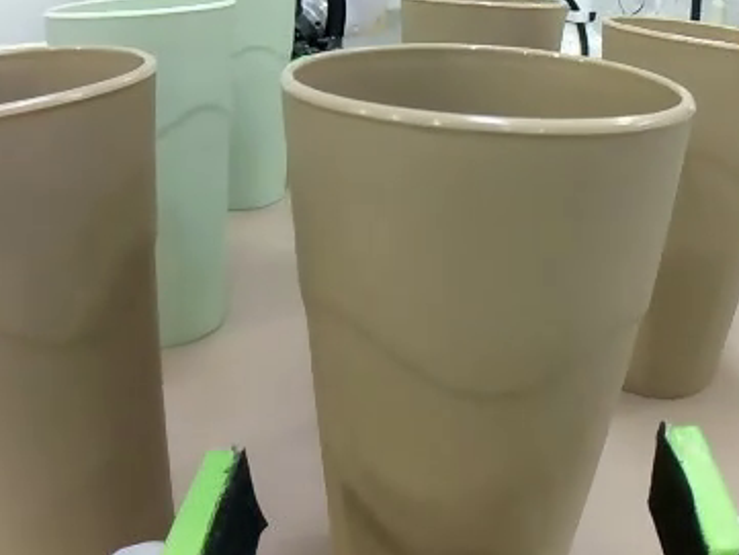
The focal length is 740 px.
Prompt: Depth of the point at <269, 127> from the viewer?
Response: 507mm

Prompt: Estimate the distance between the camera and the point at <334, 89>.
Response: 173mm

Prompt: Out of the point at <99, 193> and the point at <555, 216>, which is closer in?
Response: The point at <555, 216>

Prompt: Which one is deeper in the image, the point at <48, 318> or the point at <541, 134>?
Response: The point at <48, 318>

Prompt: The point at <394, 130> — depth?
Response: 116mm

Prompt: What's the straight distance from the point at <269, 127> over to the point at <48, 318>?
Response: 378mm

